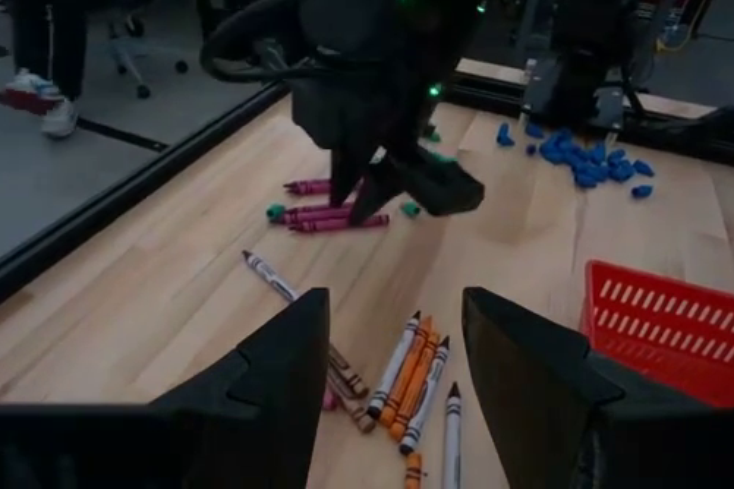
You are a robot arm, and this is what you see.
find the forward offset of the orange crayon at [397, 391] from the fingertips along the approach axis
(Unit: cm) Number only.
15
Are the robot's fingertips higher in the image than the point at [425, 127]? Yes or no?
No.
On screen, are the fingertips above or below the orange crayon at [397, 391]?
Above.
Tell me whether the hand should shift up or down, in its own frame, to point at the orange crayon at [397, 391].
down
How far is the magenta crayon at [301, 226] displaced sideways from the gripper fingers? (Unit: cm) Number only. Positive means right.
-6
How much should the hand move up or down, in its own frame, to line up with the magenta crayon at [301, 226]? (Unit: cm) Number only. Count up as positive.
-9
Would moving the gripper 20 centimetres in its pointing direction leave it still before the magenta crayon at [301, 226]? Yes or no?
Yes.
